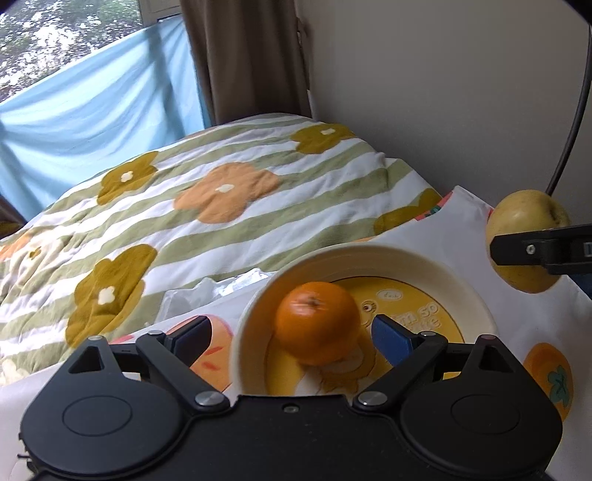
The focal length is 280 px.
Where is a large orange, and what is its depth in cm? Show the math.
Pixel: (317, 318)
Edges: (275, 323), (360, 323)
Size in pixels = 360 - 275 = 85 px
Real size ≈ 5.8 cm
Depth = focal length × real size / size in pixels = 280 × 5.8 / 85 = 19.1 cm
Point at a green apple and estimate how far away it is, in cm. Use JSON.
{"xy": [525, 211], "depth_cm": 12.5}
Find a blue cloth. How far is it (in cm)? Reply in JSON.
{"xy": [122, 102], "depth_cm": 99.9}
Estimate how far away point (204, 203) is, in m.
0.685
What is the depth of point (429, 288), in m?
0.223
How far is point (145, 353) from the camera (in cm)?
8.1
